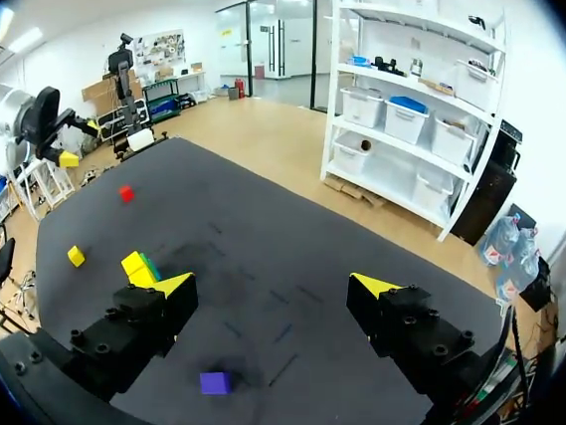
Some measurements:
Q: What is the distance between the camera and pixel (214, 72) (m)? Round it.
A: 3.53 m
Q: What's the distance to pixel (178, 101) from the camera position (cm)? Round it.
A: 300 cm
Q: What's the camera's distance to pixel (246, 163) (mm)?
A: 1919 mm
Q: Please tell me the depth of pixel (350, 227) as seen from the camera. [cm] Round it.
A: 40 cm
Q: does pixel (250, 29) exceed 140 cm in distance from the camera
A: Yes
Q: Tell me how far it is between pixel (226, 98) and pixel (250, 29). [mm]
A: 1555 mm
